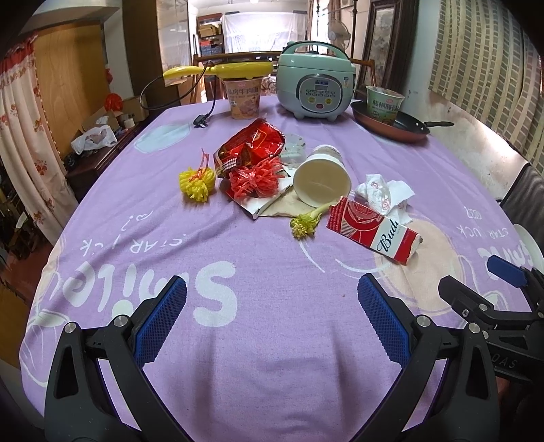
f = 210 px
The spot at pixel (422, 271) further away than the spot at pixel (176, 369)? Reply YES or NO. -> YES.
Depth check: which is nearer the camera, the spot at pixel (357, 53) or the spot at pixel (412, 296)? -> The spot at pixel (412, 296).
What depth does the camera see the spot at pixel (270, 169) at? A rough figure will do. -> 0.26 m.
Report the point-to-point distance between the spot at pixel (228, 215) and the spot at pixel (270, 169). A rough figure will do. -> 0.08 m.
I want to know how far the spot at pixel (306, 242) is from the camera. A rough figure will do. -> 0.24 m.
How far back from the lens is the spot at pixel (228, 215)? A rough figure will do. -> 0.26 m.
